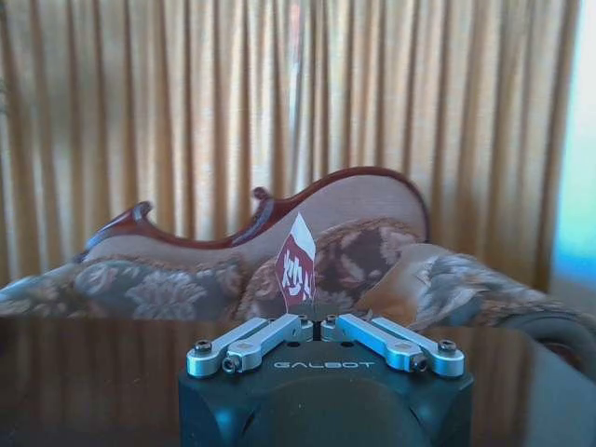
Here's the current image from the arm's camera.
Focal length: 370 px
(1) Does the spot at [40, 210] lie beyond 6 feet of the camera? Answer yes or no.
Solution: yes
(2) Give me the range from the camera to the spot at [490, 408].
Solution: 1.2 feet
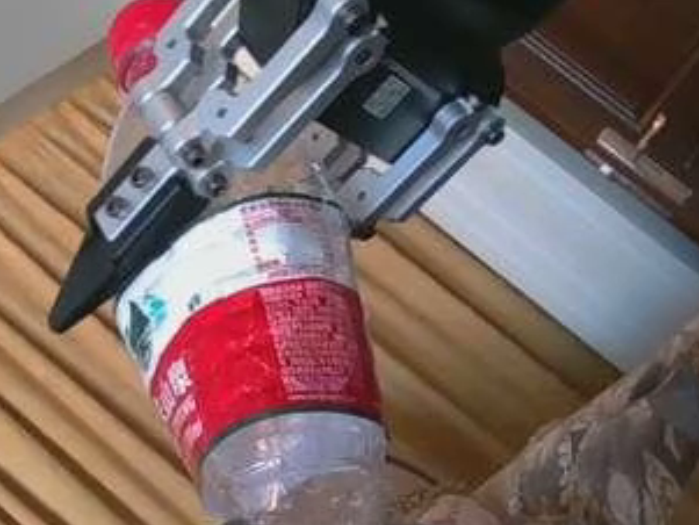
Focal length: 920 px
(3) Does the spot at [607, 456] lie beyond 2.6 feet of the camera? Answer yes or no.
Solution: yes
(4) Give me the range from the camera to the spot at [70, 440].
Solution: 7.6 feet
